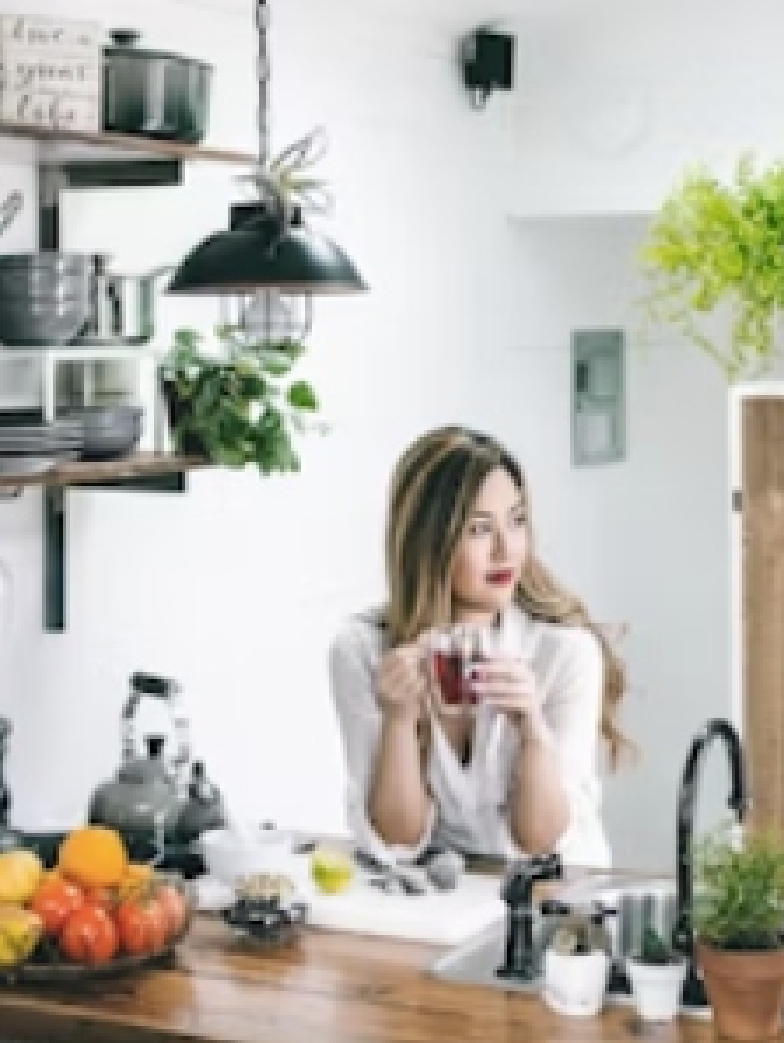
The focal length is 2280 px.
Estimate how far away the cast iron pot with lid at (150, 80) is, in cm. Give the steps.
Edges: (131, 30), (131, 135)
Actual span ~ 16.7 cm
Span in pixels = 135 - 30 = 105 px
Distance from the camera = focal length * actual span / span in pixels = 2280 * 16.7 / 105 = 362.6 cm
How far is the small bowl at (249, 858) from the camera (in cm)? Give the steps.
Edges: (202, 860), (296, 851)
Actual span ~ 14.1 cm
Span in pixels = sqrt((296 - 202)**2 + (860 - 851)**2) = 94 px
Distance from the camera = focal length * actual span / span in pixels = 2280 * 14.1 / 94 = 342.0 cm
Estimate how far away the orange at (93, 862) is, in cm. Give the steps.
Edges: (57, 864), (130, 864)
Actual span ~ 10.1 cm
Span in pixels = 130 - 57 = 73 px
Distance from the camera = focal length * actual span / span in pixels = 2280 * 10.1 / 73 = 315.5 cm
